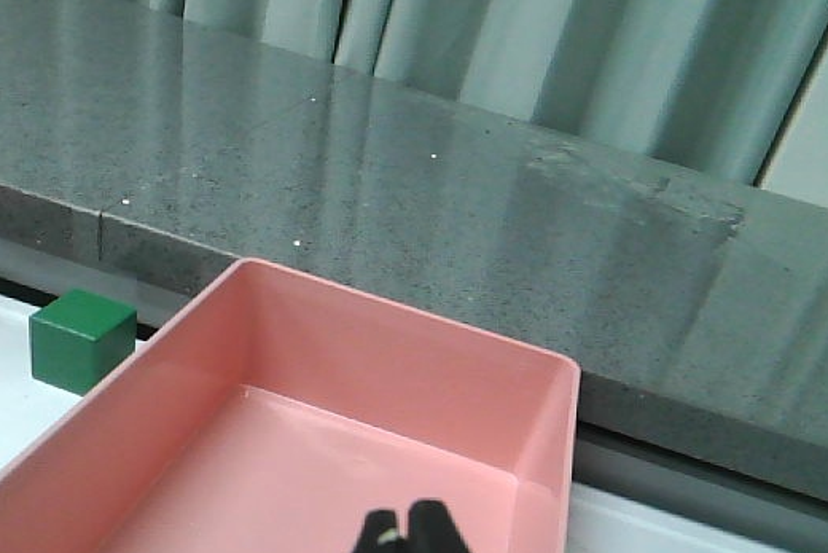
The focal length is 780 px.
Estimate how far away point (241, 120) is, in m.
0.78
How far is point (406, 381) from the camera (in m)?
0.54
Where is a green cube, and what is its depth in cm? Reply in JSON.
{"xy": [80, 333], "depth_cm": 50.3}
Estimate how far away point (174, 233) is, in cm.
54.8
